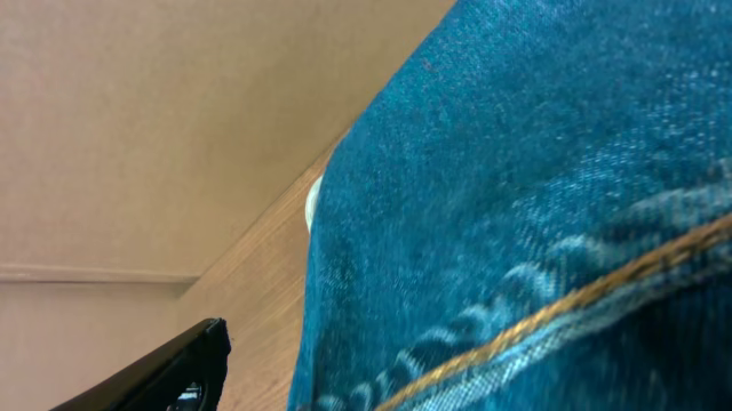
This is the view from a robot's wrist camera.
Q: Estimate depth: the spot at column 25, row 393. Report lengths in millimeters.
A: ~578mm
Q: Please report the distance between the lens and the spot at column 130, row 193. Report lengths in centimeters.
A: ~50.0cm
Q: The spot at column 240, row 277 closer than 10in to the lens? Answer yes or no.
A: no
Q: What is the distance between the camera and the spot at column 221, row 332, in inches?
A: ~3.6in
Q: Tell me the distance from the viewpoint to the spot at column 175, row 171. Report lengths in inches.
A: ~19.3in
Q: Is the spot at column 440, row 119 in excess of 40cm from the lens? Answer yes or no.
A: no
